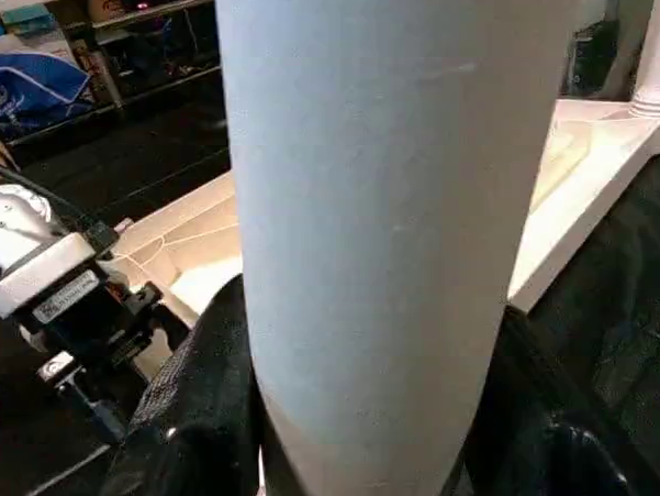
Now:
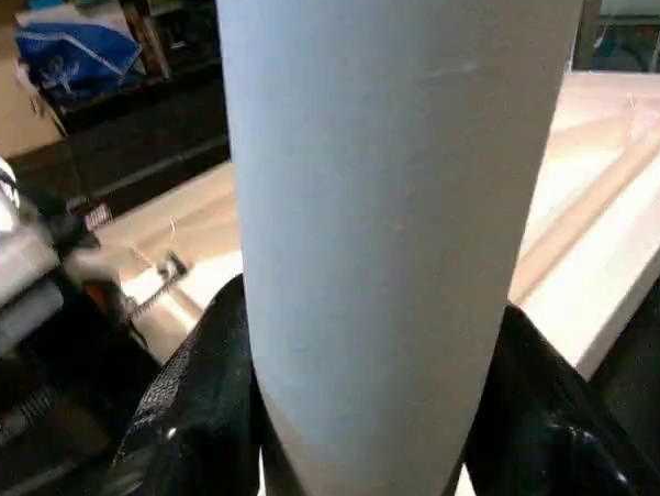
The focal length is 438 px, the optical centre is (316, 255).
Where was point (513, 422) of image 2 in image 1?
on the gripper
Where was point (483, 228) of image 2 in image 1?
on the gripper
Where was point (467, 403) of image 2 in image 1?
on the gripper
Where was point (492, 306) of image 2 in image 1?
on the gripper
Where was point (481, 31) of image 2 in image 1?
on the gripper
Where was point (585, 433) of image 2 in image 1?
on the gripper
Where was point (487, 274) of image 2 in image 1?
on the gripper
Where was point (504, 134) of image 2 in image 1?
on the gripper
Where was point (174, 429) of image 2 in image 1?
on the gripper
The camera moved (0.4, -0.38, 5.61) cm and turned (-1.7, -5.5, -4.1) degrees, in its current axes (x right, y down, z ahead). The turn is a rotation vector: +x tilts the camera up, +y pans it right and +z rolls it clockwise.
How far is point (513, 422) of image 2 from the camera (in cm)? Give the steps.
Match in image 1: it moves with the camera, so can't triangulate
Depth by eye ≈ 6.6 cm
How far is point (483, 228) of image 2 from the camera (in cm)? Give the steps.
Match in image 1: it moves with the camera, so can't triangulate
Depth by eye ≈ 5.2 cm
